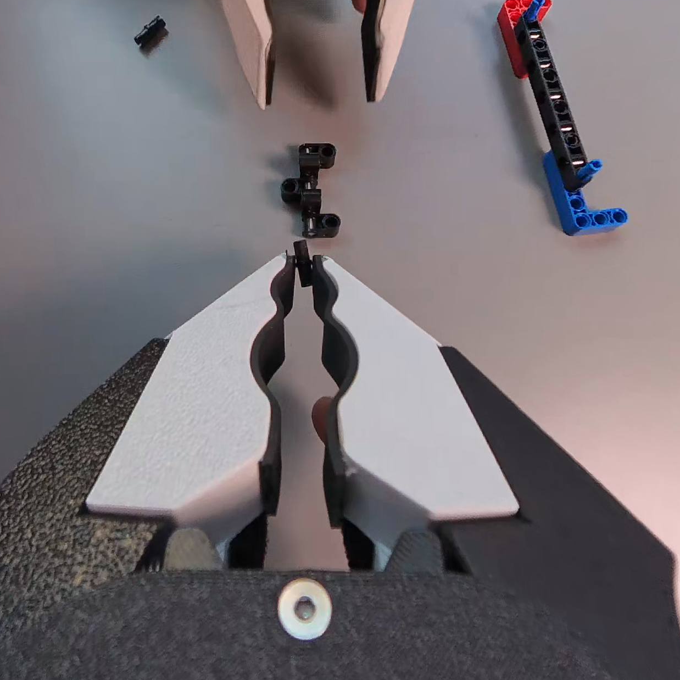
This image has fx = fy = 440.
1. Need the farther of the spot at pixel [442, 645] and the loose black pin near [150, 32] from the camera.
the loose black pin near [150, 32]
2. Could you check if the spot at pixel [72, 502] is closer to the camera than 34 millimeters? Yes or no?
no
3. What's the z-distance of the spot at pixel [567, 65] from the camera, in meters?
0.208 meters
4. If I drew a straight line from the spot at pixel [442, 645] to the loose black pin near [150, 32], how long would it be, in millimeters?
236 millimeters
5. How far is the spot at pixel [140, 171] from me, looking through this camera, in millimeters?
176 millimeters
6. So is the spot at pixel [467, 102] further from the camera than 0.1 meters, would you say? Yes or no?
yes
